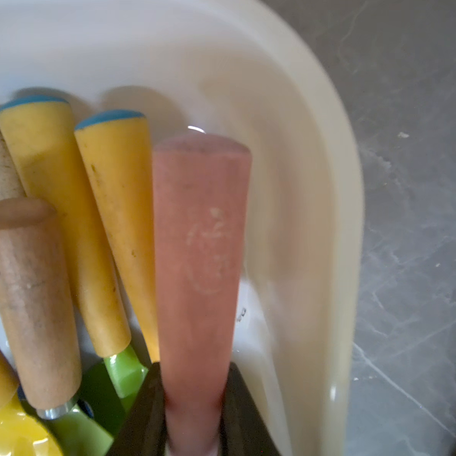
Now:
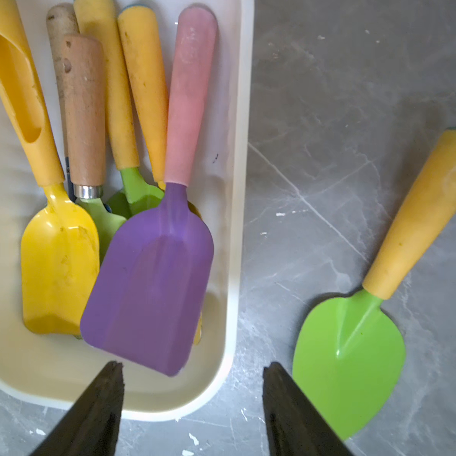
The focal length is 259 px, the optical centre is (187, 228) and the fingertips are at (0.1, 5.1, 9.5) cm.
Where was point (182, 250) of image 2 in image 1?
out of view
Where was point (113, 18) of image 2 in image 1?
[68, 138]
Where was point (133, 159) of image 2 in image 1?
[119, 341]
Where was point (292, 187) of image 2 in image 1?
[354, 347]
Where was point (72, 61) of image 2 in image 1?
out of view
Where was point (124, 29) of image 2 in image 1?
[89, 159]
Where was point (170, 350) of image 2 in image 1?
out of view
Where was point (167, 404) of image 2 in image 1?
out of view
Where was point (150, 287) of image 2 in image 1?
out of view
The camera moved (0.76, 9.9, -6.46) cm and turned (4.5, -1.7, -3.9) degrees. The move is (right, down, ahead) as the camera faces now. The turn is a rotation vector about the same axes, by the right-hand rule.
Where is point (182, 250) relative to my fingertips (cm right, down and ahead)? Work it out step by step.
Match in image 1: out of view, so can't triangulate
Depth by eye ≈ 16.0 cm
Right of the camera = (x - centre x) * depth / focal length = (182 - 187) * 16.0 / 259 = -0.3 cm
Down from the camera = (y - centre y) * depth / focal length = (250 - 228) * 16.0 / 259 = 1.4 cm
Offset = (right, down, depth) - fingertips = (-0.3, 1.4, 16.0) - (0.1, 5.1, 9.5) = (-0.4, -3.7, 6.5) cm
Is that point where the fingertips would close? no
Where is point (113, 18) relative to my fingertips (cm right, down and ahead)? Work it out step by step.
Match in image 1: (68, 138)
Lens distortion: small
Corrected for the turn = (68, 138) rotated by (-4.5, 1.7, 3.9) degrees = (85, 154)
Shift in y = 154 - 18 = 136 px
Pixels from centre = 154 - 228 = -74 px
Depth = (focal length * move down - pixels from centre * move ahead) / shift = (259 * 9.9 - (-74) * (-6.46)) / 136 = (2564.1 - 478.04) / 136 = 2086.06 / 136 = 15.3 cm
Right of the camera ≈ -4.4 cm
Down from the camera ≈ -11.6 cm
Offset = (right, down, depth) - fingertips = (-4.4, -11.6, 15.3) - (0.1, 5.1, 9.5) = (-4.5, -16.7, 5.8) cm
Is that point where the fingertips would close? no
